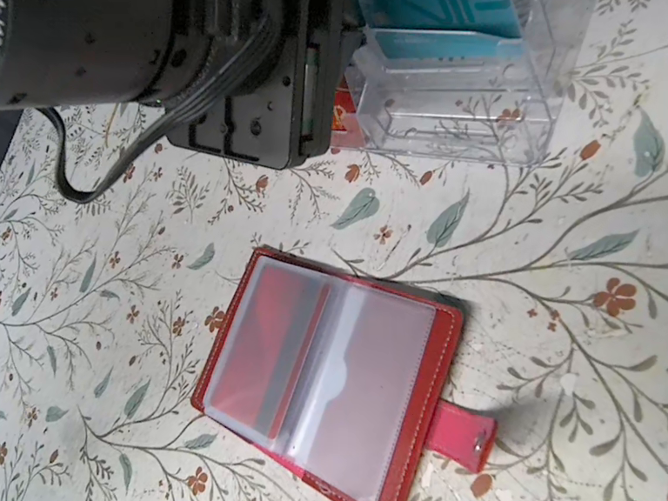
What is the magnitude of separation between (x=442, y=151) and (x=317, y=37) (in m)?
0.13

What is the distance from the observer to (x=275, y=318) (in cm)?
33.8

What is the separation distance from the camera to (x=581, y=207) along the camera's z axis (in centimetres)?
27.1

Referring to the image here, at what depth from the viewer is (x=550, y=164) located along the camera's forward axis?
28.8 cm

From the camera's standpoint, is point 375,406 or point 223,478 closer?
point 375,406

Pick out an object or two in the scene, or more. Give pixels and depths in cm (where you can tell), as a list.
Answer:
- light-blue credit card [429, 47]: 31.3 cm
- clear acrylic tiered rack [557, 28]

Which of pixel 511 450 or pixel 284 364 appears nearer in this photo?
pixel 511 450

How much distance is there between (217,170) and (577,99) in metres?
0.26

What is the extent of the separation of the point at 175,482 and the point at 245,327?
0.10 metres

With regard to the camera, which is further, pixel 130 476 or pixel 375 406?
pixel 130 476

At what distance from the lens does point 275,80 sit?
21.7cm

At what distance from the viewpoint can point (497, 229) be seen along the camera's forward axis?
29.2 cm

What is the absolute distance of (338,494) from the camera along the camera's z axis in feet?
0.94

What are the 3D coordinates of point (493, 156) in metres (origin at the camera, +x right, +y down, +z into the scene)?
(0.082, -0.045, 0.307)

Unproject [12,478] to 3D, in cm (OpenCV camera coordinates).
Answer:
(-26.2, 17.5, 46.6)

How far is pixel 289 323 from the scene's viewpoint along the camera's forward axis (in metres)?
0.33

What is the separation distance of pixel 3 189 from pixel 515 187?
0.61 m

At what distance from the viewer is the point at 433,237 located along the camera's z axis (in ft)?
1.03
